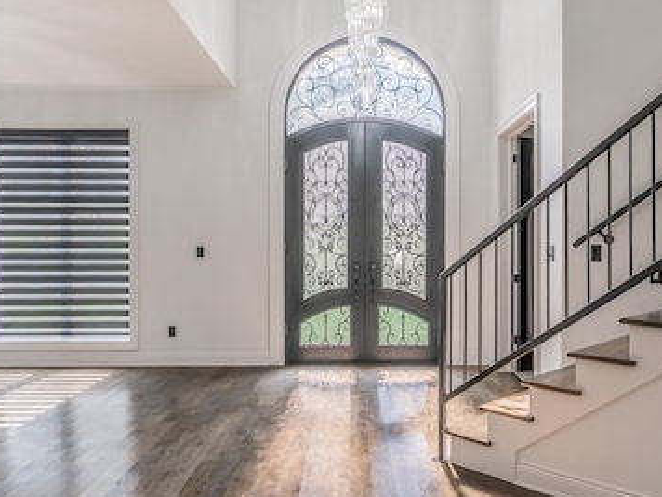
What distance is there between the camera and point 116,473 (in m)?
3.51

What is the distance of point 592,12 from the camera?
12.5 ft

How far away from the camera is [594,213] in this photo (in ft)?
12.6

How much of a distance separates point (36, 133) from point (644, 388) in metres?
6.00

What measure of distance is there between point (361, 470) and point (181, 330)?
3.39 metres

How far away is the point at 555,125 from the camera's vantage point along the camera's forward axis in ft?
13.4

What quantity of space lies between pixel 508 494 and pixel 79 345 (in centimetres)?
479

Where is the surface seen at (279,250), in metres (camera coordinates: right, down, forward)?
(-0.48, 0.01, 6.28)

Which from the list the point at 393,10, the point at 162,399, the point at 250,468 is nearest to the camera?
the point at 250,468

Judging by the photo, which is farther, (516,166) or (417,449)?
(516,166)

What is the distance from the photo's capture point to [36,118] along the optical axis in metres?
6.46

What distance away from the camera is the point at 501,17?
567 centimetres

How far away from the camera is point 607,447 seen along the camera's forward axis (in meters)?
2.78

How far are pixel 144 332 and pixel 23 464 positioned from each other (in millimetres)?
2741

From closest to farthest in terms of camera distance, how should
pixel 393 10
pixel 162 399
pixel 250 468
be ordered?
1. pixel 250 468
2. pixel 162 399
3. pixel 393 10

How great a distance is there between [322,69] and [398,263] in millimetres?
2103

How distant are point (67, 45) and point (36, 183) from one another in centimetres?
189

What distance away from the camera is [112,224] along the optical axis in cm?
648

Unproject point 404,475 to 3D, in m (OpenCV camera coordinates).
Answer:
(0.40, 1.19, 3.34)

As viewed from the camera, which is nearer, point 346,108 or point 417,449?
point 417,449

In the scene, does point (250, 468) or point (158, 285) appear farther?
point (158, 285)

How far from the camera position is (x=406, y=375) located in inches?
230

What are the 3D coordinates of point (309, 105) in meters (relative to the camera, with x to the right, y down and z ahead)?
(-0.20, -1.45, 6.39)
